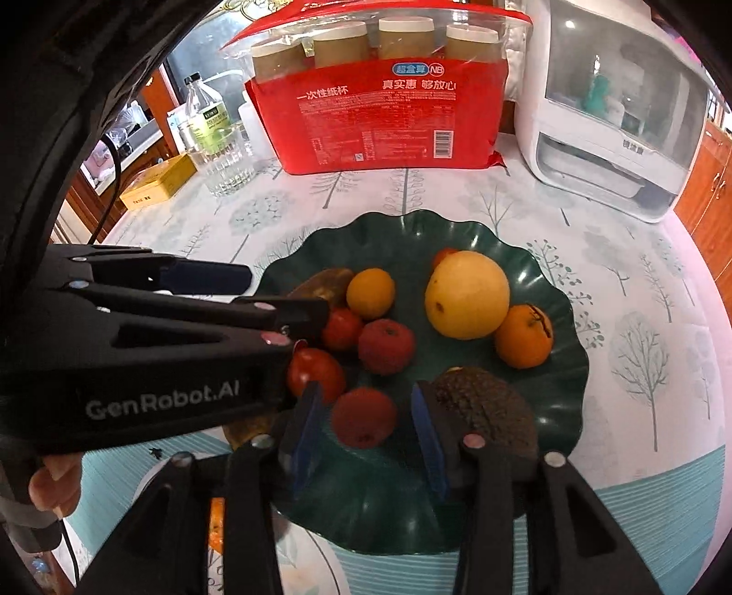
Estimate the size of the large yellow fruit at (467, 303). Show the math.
Real span ≈ 5.0 cm
Opposite edges: (467, 251), (467, 339)
Span in pixels = 339 - 251 = 88 px
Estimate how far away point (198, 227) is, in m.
0.31
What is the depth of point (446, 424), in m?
0.09
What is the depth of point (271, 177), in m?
0.34
